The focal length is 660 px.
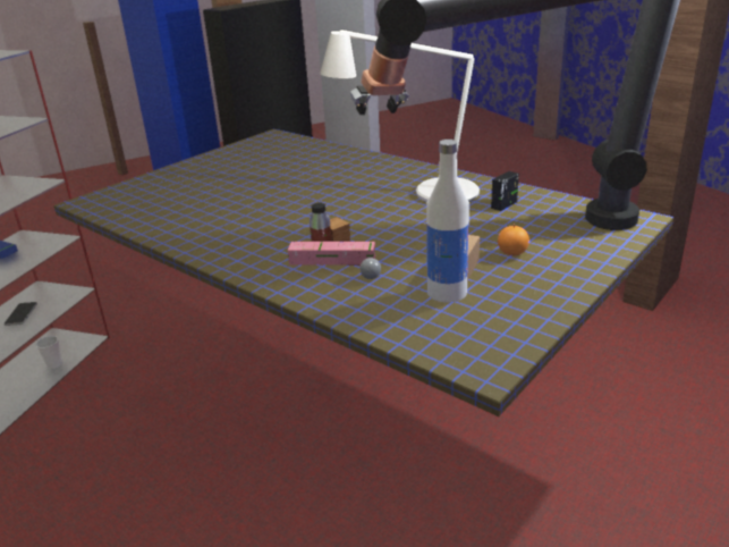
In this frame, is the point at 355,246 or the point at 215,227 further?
the point at 215,227

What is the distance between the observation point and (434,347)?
112.1 centimetres

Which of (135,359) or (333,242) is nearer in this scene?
(333,242)

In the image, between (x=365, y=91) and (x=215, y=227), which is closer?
(x=365, y=91)

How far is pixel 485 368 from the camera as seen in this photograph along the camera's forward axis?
1.06 metres

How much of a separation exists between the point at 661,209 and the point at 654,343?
0.49 metres

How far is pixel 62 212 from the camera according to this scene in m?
1.75

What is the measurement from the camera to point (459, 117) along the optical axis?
5.292 feet

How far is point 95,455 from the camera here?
6.820 ft

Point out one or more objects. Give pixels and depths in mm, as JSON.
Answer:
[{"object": "bottle", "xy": [447, 230], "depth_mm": 1172}, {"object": "box", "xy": [330, 253], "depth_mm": 1383}, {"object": "ball", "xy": [370, 268], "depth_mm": 1309}]

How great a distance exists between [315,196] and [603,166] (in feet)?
2.37

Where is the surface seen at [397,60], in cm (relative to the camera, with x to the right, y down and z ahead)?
(6.4, -41.1, 126.1)

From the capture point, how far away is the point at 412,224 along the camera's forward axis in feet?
5.11

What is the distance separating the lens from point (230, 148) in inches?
84.00

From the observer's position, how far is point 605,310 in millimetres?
2639

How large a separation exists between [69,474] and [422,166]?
1398mm

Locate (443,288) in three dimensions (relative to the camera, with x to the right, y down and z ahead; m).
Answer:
(0.149, 0.028, 1.231)

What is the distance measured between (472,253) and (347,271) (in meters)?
0.26
